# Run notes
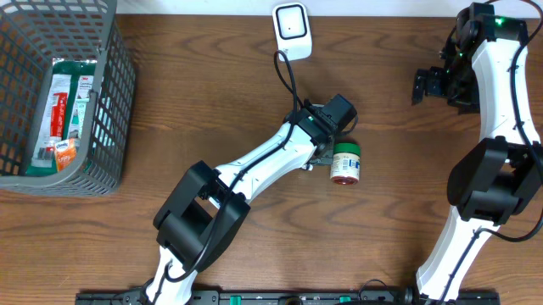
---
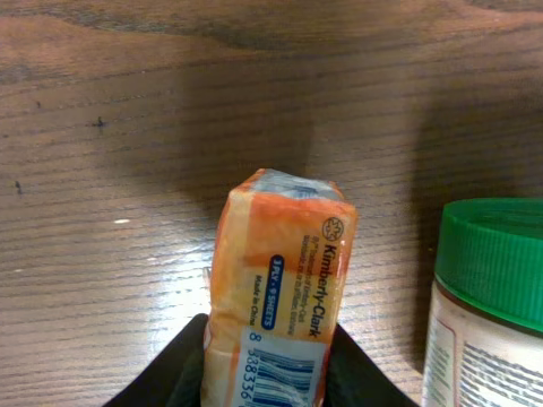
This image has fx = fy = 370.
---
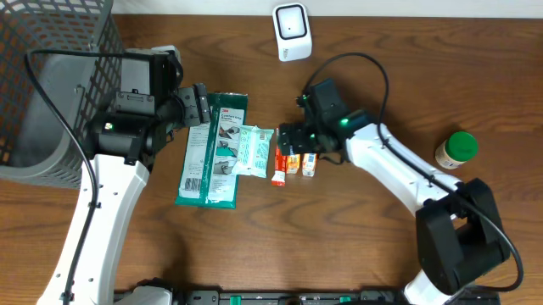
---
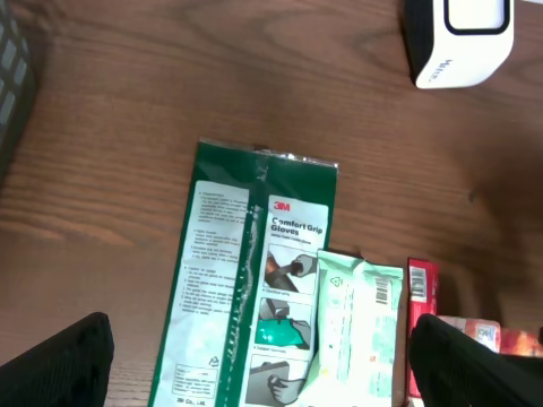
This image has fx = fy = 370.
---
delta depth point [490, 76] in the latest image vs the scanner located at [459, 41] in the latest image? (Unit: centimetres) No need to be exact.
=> 7cm
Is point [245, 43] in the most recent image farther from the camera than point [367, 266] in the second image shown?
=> yep
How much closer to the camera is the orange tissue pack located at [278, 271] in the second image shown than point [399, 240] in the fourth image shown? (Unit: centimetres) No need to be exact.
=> 30cm
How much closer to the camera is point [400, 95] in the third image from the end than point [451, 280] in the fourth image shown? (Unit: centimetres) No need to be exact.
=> 24cm
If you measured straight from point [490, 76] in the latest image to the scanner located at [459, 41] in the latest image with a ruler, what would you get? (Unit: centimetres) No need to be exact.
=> 10cm
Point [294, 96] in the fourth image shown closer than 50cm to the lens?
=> yep
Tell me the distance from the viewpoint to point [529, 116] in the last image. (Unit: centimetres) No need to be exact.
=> 43cm
